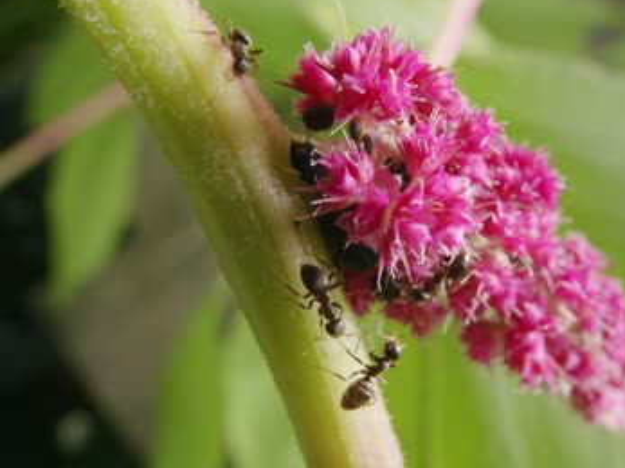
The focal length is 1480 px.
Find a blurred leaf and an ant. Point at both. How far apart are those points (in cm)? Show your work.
Blurred leaf: pixel (85, 166), depth ~ 20.3 cm
Ant: pixel (368, 377), depth ~ 6.6 cm
Difference in the image plane ~ 4.6 cm
Depth difference = 20.3 - 6.6 = 13.7 cm
Distance = sqrt(difference in the image plane**2 + depth difference**2) = sqrt(4.6**2 + 13.7**2) = 14.5 cm
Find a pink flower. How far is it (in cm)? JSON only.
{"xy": [469, 234], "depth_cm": 7.3}
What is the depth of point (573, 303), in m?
0.080
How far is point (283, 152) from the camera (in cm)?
6.6
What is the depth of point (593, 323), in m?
0.083
